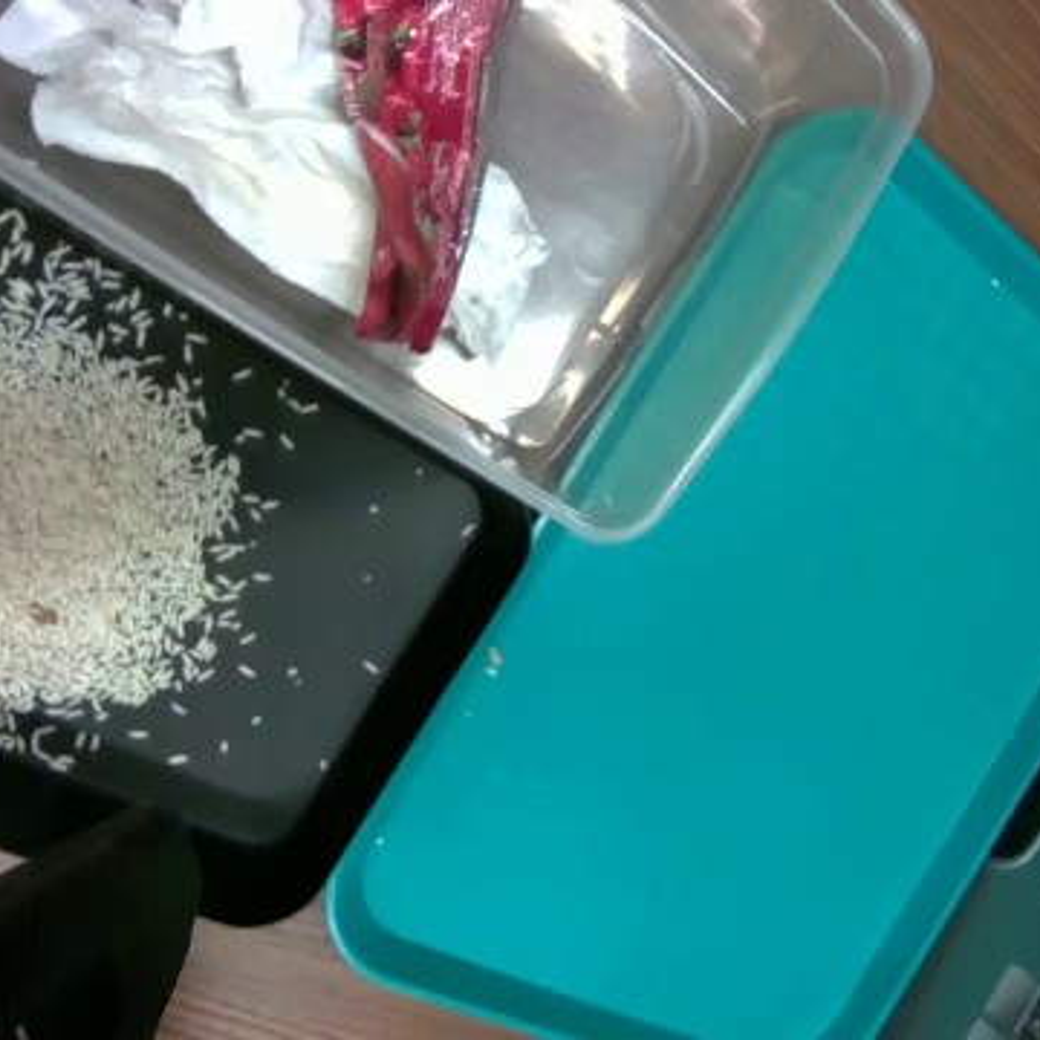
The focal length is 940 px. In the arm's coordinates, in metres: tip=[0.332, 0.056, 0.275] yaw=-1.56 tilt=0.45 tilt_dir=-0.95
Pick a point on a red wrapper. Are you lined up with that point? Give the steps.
Red wrapper: pixel (417, 44)
Going straight down, the gripper lands at: (371, 468)
Error right in the picture ≈ 0.014 m
Error up in the picture ≈ 0.137 m
Picture right, in the arm's axes = (cos(yaw), sin(yaw)) = (cos(-1.56), sin(-1.56)) = (0.011, -1.000)
Picture up, in the arm's axes = (-sin(yaw), cos(yaw)) = (1.000, 0.011)
Move = error right * picture right + error up * picture up = 0.014 * (0.011, -1.000) + 0.137 * (1.000, 0.011) = (0.137, -0.012) m
New position = tip + move = (0.332, 0.056) + (0.137, -0.012) = (0.469, 0.044) m
Distance to move = sqrt(0.137^2 + (-0.012)^2) = 0.138 m
Lined up (within 0.02 m)? 0.138 >= 0.02, so no
